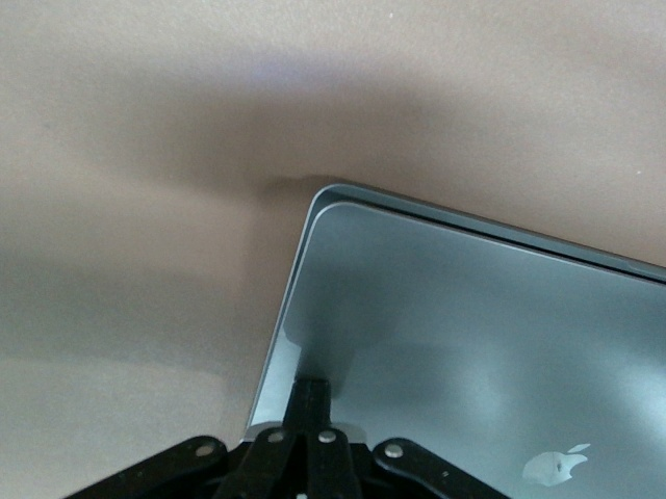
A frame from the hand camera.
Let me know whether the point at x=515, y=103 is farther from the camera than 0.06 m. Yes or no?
yes
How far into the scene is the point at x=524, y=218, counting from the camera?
0.15 m
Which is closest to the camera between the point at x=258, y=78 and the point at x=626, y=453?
the point at x=258, y=78
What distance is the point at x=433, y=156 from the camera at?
0.13 m
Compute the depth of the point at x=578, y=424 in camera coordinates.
0.19 m
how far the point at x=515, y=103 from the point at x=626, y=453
0.18 m
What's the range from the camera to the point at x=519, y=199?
0.14 m
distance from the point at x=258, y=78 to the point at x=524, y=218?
0.10 m
